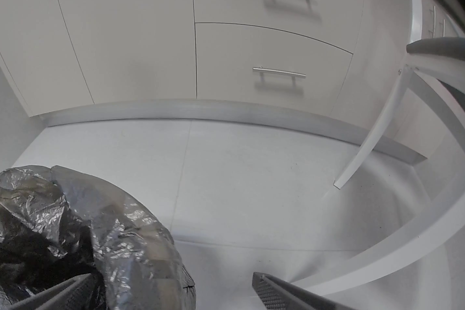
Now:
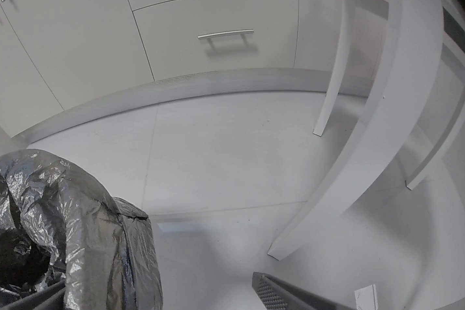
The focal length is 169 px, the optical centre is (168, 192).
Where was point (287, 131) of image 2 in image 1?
[312, 179]
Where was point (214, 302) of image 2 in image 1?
out of view
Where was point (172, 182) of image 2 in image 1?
[202, 209]
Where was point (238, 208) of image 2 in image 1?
[261, 248]
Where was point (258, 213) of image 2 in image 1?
[277, 255]
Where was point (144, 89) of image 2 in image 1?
[183, 102]
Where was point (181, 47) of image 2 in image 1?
[233, 73]
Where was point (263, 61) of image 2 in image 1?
[304, 105]
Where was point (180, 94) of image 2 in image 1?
[216, 115]
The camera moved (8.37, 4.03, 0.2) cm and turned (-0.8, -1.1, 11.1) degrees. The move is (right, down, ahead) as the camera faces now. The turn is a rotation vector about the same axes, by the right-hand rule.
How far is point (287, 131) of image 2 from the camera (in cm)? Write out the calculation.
Same point in image 1: (312, 179)
Lens distortion: too large to triangulate
Estimated depth ≈ 38.9 cm
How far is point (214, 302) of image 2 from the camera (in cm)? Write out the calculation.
Same point in image 1: out of view, so can't triangulate
Estimated depth ≈ 23.5 cm
